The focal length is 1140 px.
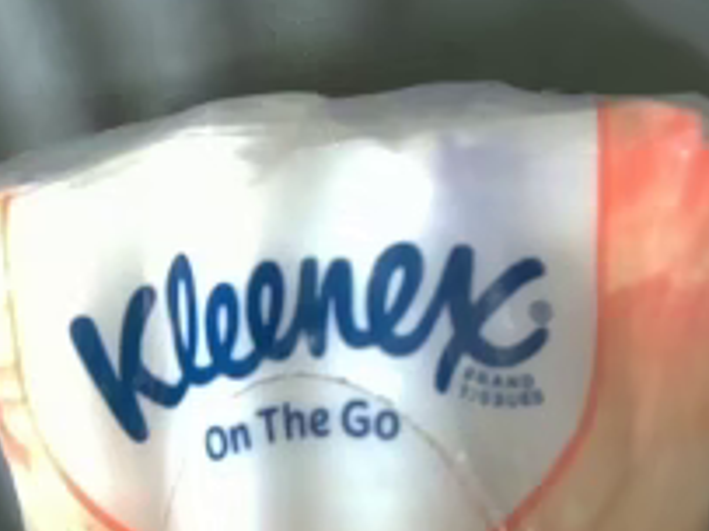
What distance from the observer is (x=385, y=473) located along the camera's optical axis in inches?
2.58

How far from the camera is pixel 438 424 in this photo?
0.215 feet

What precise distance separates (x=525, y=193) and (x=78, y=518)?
0.115ft

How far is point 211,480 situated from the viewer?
0.068 m

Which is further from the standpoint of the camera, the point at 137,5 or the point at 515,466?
the point at 137,5

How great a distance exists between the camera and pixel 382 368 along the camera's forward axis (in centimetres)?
6.6

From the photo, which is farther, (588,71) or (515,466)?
(588,71)

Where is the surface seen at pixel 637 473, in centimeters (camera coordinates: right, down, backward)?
(1.7, 1.2, -6.6)

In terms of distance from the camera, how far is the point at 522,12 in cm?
8.9

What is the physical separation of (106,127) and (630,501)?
55 millimetres

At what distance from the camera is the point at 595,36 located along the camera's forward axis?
0.088m

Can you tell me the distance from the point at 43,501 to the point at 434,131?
35 millimetres

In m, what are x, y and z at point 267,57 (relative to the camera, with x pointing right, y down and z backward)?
(-0.007, -0.016, -0.094)

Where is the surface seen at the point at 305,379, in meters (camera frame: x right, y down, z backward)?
(-0.003, 0.007, -0.067)

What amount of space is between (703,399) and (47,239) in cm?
4.2

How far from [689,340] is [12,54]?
0.062 metres

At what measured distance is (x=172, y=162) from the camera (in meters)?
0.070

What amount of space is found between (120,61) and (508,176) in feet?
0.143

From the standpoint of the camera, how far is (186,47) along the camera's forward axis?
3.76 inches

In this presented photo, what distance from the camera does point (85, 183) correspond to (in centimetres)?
7.2
